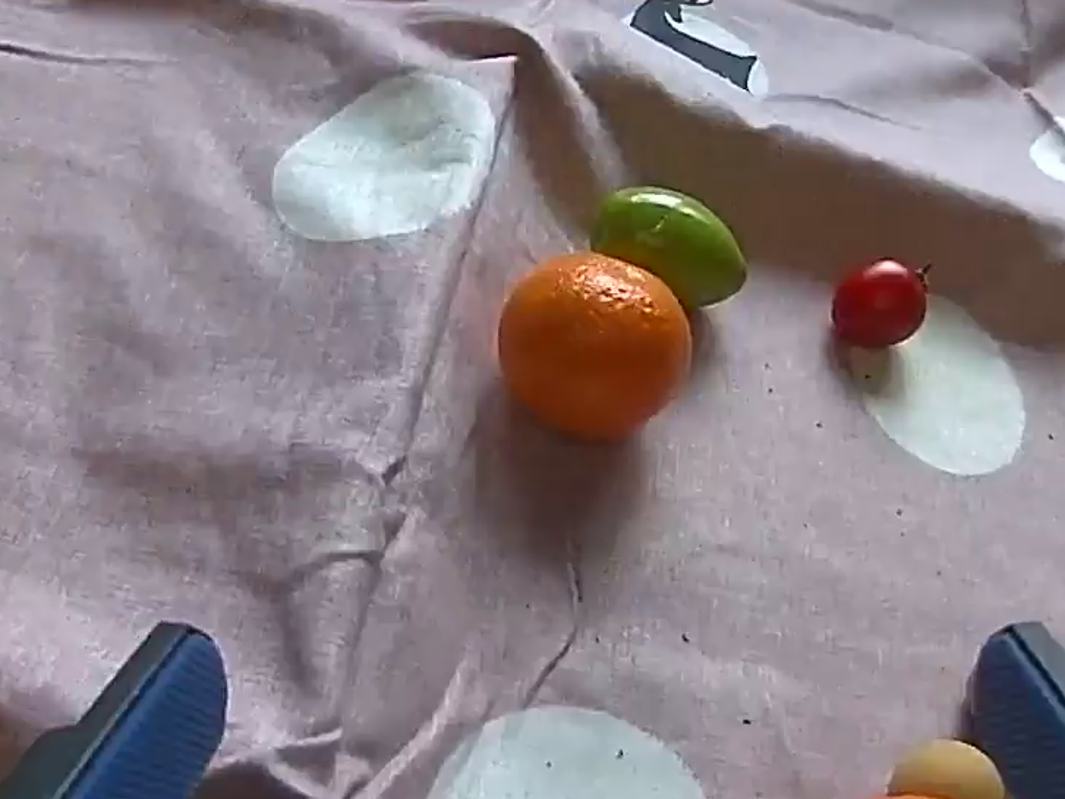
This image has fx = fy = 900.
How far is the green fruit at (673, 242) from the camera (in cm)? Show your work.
Physical size ≈ 4.6 cm
Edge pixels: (605, 200), (741, 284)
Size in the image = √((741 − 605)² + (284 − 200)²) = 160 px
Depth = focal length × physical size ÷ size in the image = 900 × 4.6 ÷ 160 = 25.9 cm
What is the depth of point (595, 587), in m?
0.204
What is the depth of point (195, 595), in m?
0.159
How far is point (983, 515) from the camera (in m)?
0.251
